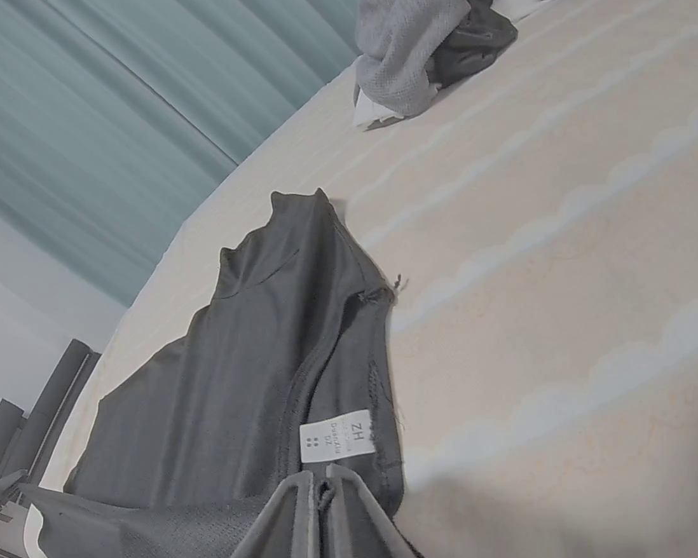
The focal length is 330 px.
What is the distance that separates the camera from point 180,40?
48.22 inches

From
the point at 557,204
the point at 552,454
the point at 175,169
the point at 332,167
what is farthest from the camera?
the point at 175,169

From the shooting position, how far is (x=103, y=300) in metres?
2.021

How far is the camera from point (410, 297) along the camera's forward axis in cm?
17.5

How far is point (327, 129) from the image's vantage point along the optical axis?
58.1cm

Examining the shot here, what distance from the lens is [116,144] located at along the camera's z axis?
151.6 centimetres

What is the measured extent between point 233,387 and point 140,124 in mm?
1836

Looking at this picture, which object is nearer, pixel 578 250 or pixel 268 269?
pixel 578 250

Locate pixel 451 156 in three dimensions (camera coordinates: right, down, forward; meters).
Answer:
(0.076, -0.091, 0.236)

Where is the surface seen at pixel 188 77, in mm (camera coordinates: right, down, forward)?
(-745, -985, 1340)

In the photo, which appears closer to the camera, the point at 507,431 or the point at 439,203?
the point at 507,431

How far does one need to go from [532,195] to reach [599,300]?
74 mm

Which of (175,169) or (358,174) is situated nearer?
(358,174)

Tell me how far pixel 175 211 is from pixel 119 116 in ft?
2.099

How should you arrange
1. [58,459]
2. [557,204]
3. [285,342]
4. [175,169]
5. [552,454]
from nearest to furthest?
[552,454], [557,204], [285,342], [58,459], [175,169]

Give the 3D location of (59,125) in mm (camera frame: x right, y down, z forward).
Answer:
(-1620, -923, 1367)

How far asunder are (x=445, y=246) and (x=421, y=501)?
128mm

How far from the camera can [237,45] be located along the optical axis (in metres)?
1.267

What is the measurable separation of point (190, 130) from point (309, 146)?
4.233 feet

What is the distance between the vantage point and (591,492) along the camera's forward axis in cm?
7.2

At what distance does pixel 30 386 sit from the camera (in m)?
1.435

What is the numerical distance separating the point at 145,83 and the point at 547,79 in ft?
5.917

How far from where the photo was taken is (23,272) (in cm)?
157.7
